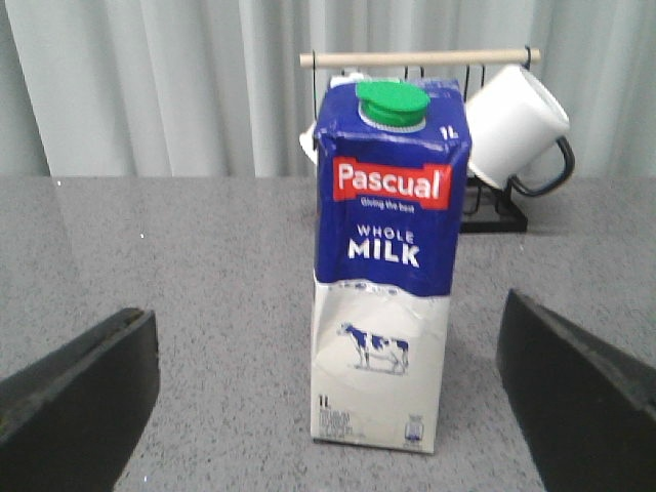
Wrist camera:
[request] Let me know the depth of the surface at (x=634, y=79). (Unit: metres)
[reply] 0.667 metres
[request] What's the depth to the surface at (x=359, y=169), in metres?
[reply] 0.237 metres
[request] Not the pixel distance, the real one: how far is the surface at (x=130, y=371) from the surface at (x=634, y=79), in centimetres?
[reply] 75.8 centimetres
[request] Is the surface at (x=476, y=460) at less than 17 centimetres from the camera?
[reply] nope
